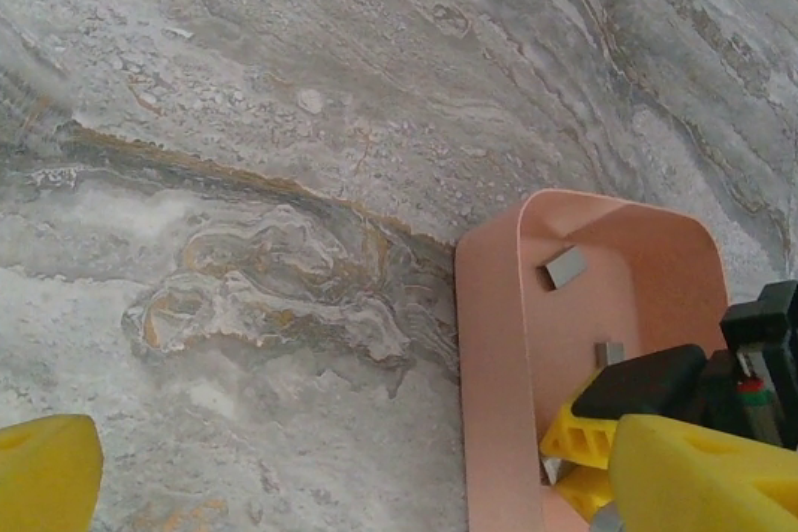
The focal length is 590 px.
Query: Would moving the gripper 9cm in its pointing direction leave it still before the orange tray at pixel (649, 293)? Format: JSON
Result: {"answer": true}
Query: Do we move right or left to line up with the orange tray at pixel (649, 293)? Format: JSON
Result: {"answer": "right"}
